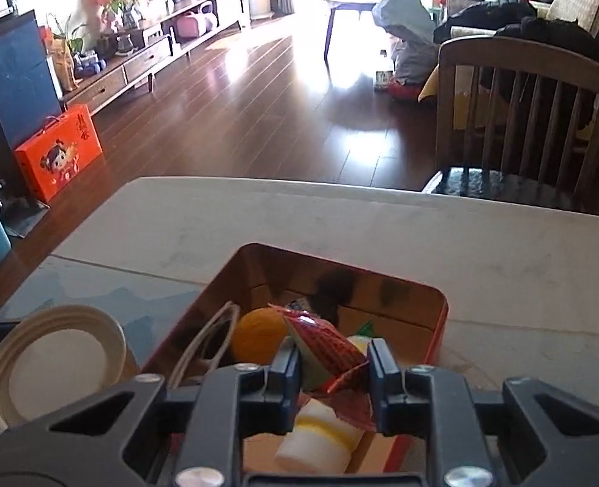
The z-distance from the camera to pixel (511, 169) is 113.4 centimeters.
Relative to the camera, pixel (267, 101) sits at a depth of 269.1 centimeters.
Weighing pixel (433, 268) against pixel (558, 339) for camera distance, the nearer is pixel (558, 339).
The estimated depth of pixel (510, 113) from the camera is 102.8 centimeters.
From the viewpoint of this photo, pixel (106, 24) is 268.3 centimeters away.
Pixel (149, 79) is at a depth of 295.5 centimeters.
Pixel (433, 268) and pixel (149, 79) sit about 303.4 centimeters from each other.
